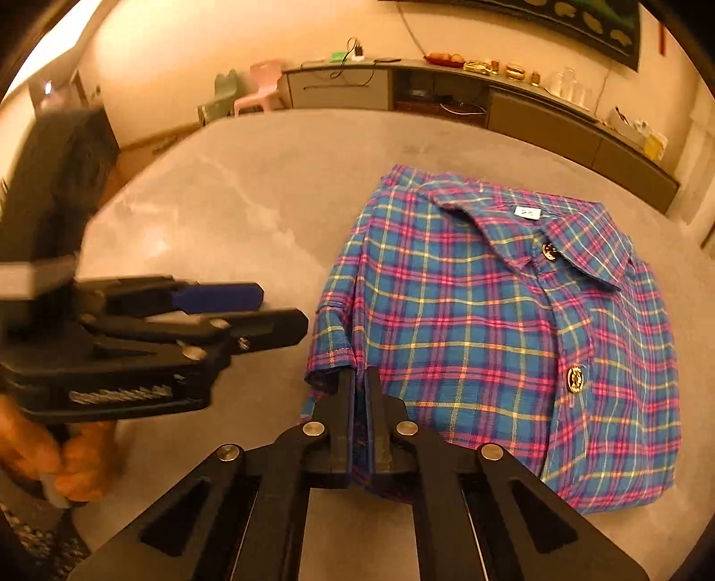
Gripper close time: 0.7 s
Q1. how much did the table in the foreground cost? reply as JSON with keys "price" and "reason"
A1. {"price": null, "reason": "can't tell the table's price from a photo"}

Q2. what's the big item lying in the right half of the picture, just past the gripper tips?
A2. It's a folded plaid shirt in blue and pink with a buttoned front.

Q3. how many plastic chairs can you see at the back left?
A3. two chairs

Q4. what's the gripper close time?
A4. 0.7 s

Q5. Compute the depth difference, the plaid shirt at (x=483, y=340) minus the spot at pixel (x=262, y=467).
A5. Subtracting the depth of the spot at pixel (x=262, y=467) from that of the plaid shirt at (x=483, y=340) gives 61 millimeters.

